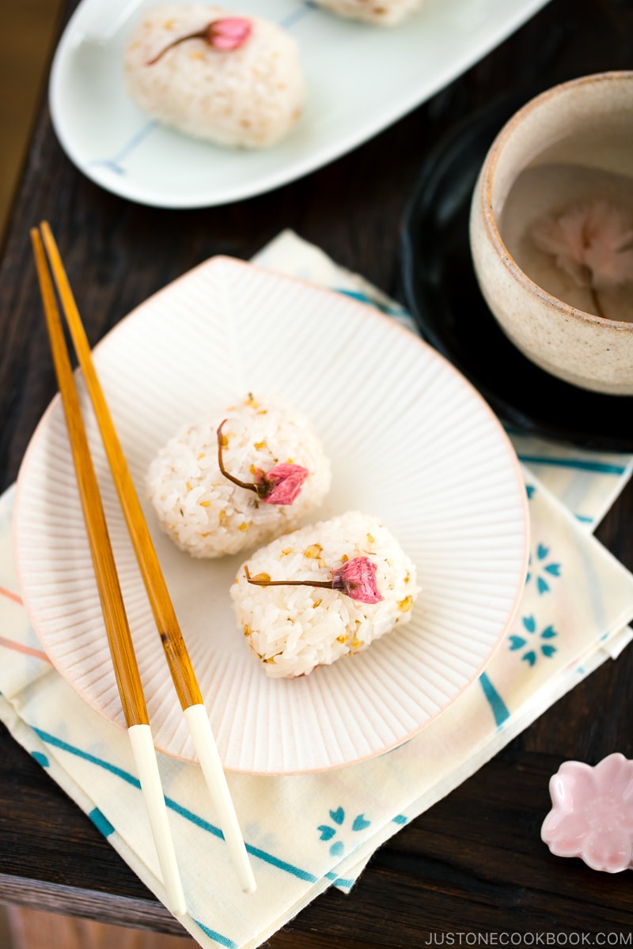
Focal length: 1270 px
the rice ball @ (x=247, y=460), width
I need it in cm.
5.2 cm
Check the length of the chopstick pair. I need it in cm.
19.7 cm
Quick check: the white rice ball @ (x=322, y=609) wider than 12 cm?
No
What length does the white chopstick tip @ (x=157, y=814) have in cm?
5.1 cm
Planning a pinch grasp: is the ribbed white plate @ (x=376, y=470) narrower than the 30 cm finger gap?
Yes
